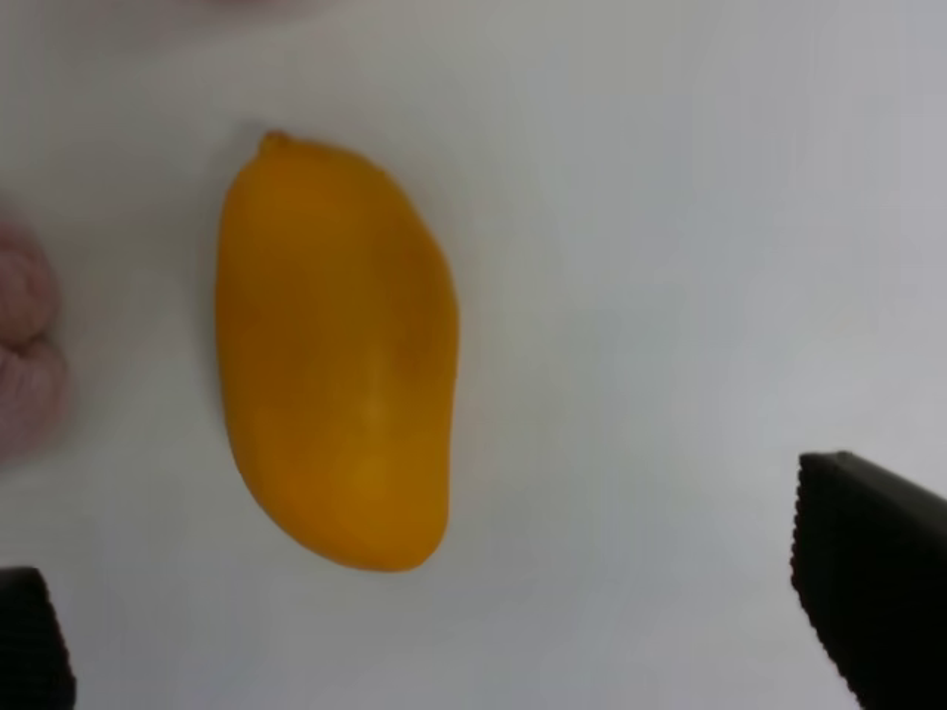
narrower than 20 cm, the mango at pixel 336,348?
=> Yes
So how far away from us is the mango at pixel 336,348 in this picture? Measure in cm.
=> 24.0 cm
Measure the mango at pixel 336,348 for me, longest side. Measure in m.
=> 0.116 m
